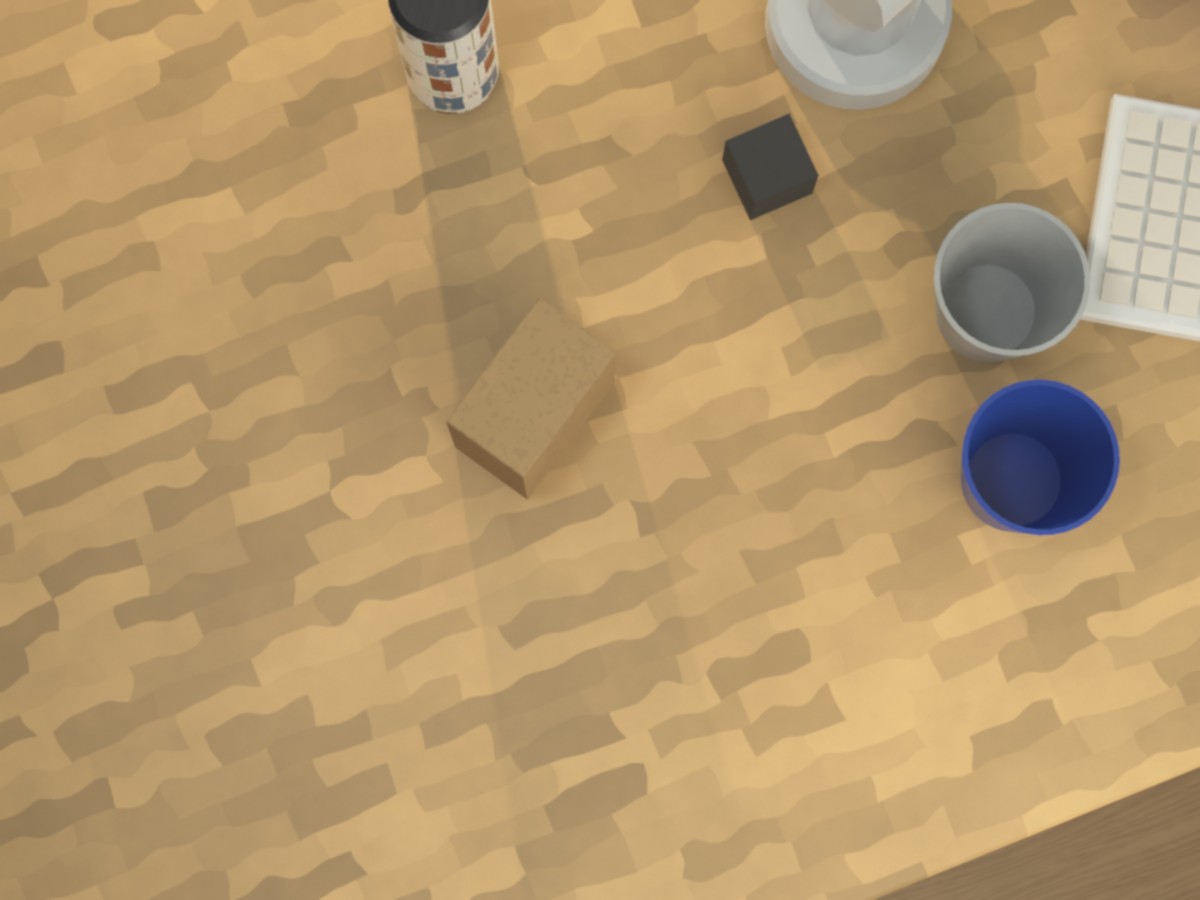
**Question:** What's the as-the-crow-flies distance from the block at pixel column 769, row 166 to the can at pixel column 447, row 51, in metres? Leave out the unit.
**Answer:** 0.19

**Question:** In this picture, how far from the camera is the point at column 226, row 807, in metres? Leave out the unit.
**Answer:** 1.32

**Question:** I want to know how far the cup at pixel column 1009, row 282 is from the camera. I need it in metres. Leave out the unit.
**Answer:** 1.36

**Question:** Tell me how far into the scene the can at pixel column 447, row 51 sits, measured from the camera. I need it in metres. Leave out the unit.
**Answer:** 1.27

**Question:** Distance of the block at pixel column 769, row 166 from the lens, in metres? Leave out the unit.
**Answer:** 1.34

